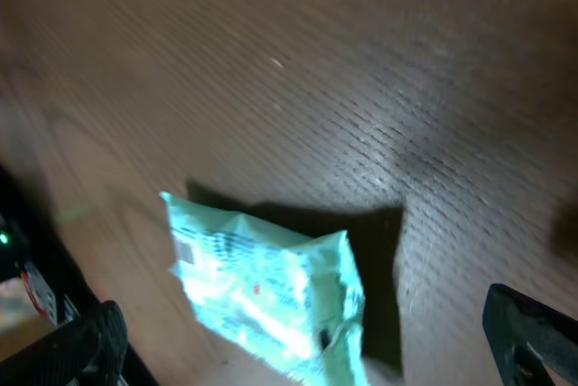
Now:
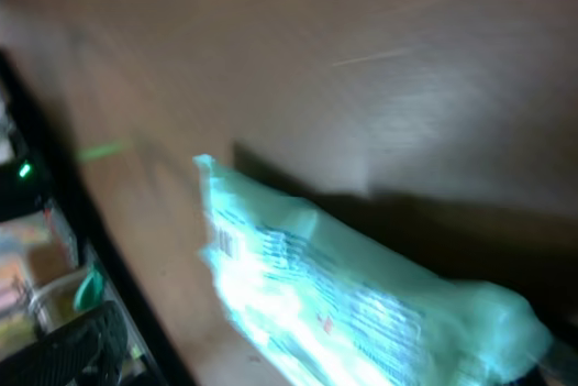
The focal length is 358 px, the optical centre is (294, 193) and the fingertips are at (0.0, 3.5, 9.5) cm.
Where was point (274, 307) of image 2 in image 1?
[224, 292]
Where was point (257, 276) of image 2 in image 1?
[210, 272]
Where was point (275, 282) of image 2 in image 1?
[222, 272]
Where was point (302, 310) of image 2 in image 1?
[243, 287]
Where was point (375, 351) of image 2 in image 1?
[283, 291]
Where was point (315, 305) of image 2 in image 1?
[249, 278]
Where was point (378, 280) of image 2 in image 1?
[278, 243]
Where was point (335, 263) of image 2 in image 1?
[255, 241]
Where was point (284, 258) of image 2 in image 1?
[225, 251]
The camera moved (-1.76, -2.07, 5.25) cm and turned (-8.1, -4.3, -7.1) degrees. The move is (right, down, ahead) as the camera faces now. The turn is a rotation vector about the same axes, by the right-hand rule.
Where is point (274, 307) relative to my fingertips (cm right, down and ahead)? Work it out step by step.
In image 1: (224, 292)
Lens distortion: small
Corrected for the turn = (224, 292) rotated by (8.1, 4.3, 7.1) degrees = (245, 231)
Shift in y = 231 − 307 = -76 px
Pixels from centre = 231 − 193 = 38 px
Depth = (focal length × move down − pixels from centre × move ahead) ÷ shift = (358 × (-2.07) − 38 × 5.25) ÷ (-76) = (-741.06 − 199.5) ÷ (-76) = -940.56 ÷ (-76) = 12.4 cm
Right of the camera = (x − centre x) × depth ÷ focal length = (274 − 294) × 12.4 ÷ 358 = -0.7 cm
Down from the camera = (y − centre y) × depth ÷ focal length = (307 − 193) × 12.4 ÷ 358 = 3.9 cm
From the fingertips = (right, down, depth) − fingertips = (-0.7, 3.9, 12.4) − (0.0, 3.5, 9.5) = (-0.7, 0.4, 2.9) cm
Between the fingers? no
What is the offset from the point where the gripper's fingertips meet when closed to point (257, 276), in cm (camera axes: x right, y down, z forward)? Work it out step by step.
In image 1: (210, 272)
Lens distortion: small
Corrected for the turn = (210, 272) rotated by (8.1, 4.3, 7.1) degrees = (233, 211)
Shift in y = 211 − 276 = -65 px
Pixels from centre = 211 − 193 = 18 px
Depth = (focal length × move down − pixels from centre × move ahead) ÷ shift = (358 × (-2.07) − 18 × 5.25) ÷ (-65) = (-741.06 − 94.5) ÷ (-65) = -835.56 ÷ (-65) = 12.9 cm
Right of the camera = (x − centre x) × depth ÷ focal length = (257 − 294) × 12.9 ÷ 358 = -1.3 cm
Down from the camera = (y − centre y) × depth ÷ focal length = (276 − 193) × 12.9 ÷ 358 = 3.0 cm
From the fingertips = (right, down, depth) − fingertips = (-1.3, 3.0, 12.9) − (0.0, 3.5, 9.5) = (-1.3, -0.5, 3.4) cm
Between the fingers? no
